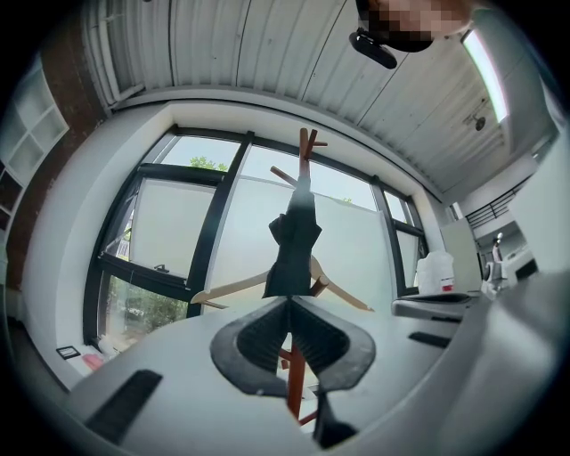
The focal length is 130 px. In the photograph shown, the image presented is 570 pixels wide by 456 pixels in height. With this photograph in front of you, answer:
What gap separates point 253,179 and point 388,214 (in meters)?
1.456

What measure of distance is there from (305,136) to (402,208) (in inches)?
86.27

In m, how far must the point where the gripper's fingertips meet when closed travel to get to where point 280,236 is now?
0.115

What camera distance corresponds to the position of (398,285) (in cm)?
99.3

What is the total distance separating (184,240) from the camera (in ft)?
2.692

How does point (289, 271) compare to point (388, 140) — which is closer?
point (289, 271)

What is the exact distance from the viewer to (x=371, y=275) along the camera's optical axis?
1.043 metres

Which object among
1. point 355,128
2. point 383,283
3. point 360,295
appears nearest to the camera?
point 360,295

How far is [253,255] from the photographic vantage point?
860 mm

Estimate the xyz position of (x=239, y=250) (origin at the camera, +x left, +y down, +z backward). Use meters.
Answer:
(0.305, 0.152, -0.845)

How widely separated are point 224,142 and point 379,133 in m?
1.818

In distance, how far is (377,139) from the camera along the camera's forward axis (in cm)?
126.8

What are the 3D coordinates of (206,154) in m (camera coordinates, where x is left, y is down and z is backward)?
(0.779, -0.718, -1.108)

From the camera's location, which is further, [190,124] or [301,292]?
[190,124]

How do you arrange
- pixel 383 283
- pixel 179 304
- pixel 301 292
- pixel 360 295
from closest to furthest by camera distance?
pixel 301 292, pixel 179 304, pixel 360 295, pixel 383 283

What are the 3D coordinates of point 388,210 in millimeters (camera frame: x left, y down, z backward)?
(-1168, -193, -1301)

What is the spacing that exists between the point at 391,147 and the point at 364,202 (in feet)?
3.012

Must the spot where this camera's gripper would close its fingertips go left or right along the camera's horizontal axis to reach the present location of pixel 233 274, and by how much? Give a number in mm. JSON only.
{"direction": "left", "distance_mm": 332}

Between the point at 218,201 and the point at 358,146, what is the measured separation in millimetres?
1489

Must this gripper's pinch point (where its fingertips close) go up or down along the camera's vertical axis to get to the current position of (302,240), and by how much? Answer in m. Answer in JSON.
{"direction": "up", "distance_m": 0.034}

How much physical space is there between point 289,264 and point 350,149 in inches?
63.25

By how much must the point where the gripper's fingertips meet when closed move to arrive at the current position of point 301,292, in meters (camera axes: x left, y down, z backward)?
(-0.012, 0.030, -0.052)

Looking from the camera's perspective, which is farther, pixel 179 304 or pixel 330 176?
pixel 330 176

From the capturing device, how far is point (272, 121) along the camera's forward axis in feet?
3.619

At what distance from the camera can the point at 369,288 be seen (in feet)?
3.249

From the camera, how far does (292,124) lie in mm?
1118

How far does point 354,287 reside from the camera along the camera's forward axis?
958mm
